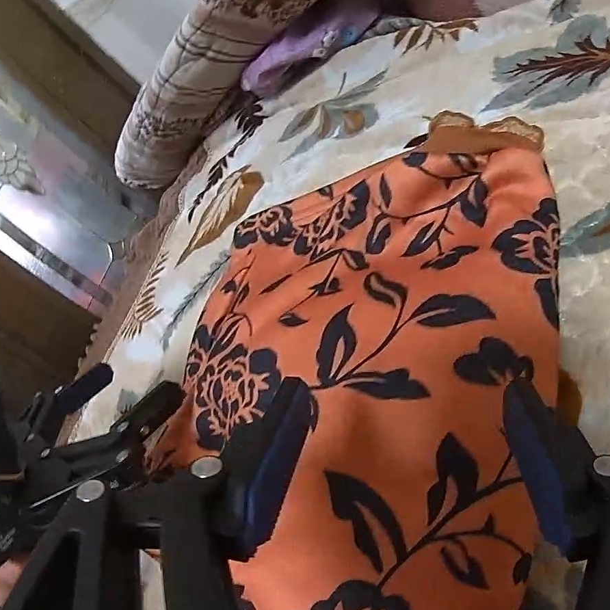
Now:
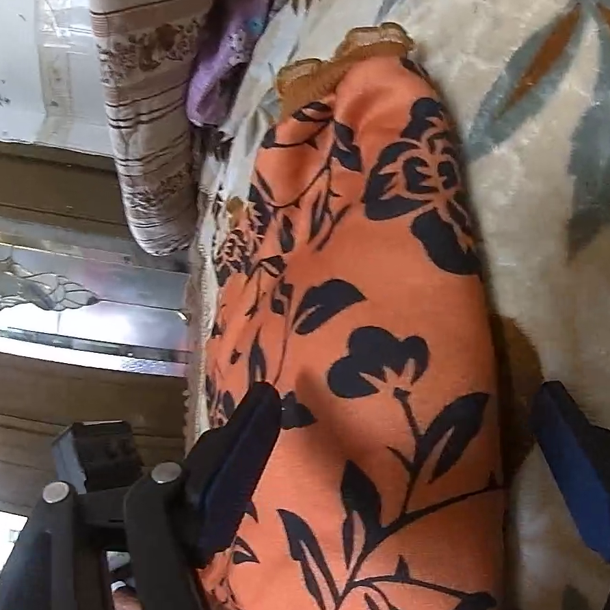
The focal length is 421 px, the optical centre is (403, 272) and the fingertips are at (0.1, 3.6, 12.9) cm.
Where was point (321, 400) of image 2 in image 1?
[442, 381]
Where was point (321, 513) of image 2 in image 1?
[403, 475]
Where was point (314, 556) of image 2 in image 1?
[379, 515]
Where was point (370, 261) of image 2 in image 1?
[502, 295]
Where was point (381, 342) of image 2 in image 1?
[504, 353]
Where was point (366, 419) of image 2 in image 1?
[482, 403]
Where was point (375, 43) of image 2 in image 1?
[528, 138]
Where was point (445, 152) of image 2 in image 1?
[557, 244]
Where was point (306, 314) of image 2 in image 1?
[435, 313]
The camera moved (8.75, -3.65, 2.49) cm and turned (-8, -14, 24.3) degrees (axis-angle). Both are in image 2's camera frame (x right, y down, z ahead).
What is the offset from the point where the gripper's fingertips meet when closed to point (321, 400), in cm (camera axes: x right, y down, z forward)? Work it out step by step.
Same point in image 1: (442, 381)
Lens distortion: small
Without the rotation = (442, 381) rotated by (8, 14, -24.3) degrees = (577, 278)
Shift in x = 577 - 321 = 256 px
Pixels from centre = 577 - 403 = 174 px
Depth = (focal length · move right - pixels from centre · move ahead) / shift = (421 · 8.75 - 174 · 2.49) / 256 = (3683.75 - 433.26) / 256 = 3250.49 / 256 = 12.7 cm
Right of the camera ≈ -2.6 cm
Down from the camera ≈ 4.0 cm
From the fingertips = (right, down, depth) - fingertips = (-2.6, 4.0, 12.7) - (0.1, 3.6, 12.9) = (-2.7, 0.4, -0.2) cm
Between the fingers? maybe
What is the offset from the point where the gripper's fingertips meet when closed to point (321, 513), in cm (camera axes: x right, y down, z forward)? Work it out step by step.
Same point in image 1: (403, 475)
Lens distortion: too large to triangulate
Depth ≈ 11.8 cm
Right of the camera ≈ -2.6 cm
Down from the camera ≈ 7.8 cm
From the fingertips = (right, down, depth) - fingertips = (-2.6, 7.8, 11.8) - (0.1, 3.6, 12.9) = (-2.7, 4.2, -1.1) cm
Between the fingers? no
